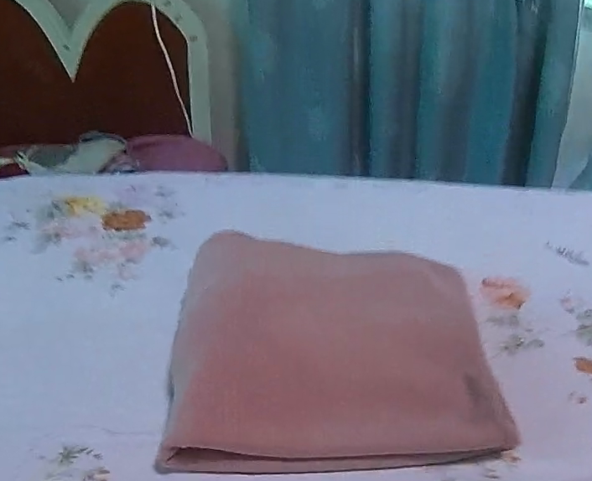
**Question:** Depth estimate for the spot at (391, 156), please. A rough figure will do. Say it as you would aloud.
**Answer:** One hundred fifty-nine centimetres.

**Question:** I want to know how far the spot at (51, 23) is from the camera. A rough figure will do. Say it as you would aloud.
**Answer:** One hundred forty-seven centimetres.

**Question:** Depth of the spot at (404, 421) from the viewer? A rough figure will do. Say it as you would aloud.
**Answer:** Forty-one centimetres.

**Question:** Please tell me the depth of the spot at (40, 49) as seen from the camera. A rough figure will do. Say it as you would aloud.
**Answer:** One hundred forty-nine centimetres.

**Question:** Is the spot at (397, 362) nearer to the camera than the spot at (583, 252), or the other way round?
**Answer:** The spot at (397, 362).

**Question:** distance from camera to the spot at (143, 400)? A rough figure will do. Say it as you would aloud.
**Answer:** Forty-three centimetres.

